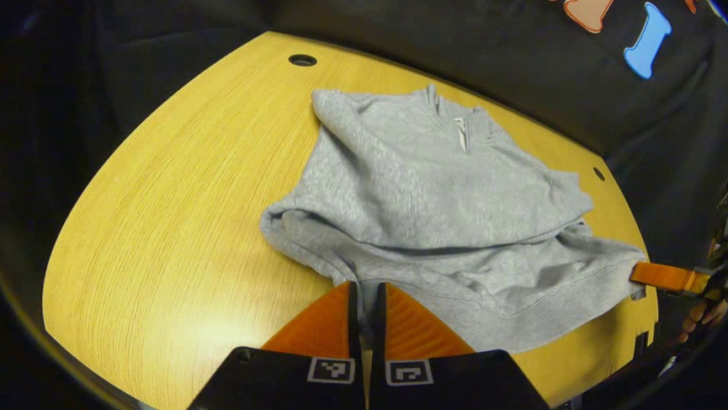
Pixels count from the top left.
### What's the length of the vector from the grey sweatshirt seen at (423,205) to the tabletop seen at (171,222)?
23.6 centimeters.

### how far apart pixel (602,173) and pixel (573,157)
15.4 centimeters.

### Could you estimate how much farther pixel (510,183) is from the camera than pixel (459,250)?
9.0 centimeters.

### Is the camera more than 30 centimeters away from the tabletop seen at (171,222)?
Nope.

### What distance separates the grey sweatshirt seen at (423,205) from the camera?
23.4 centimeters.

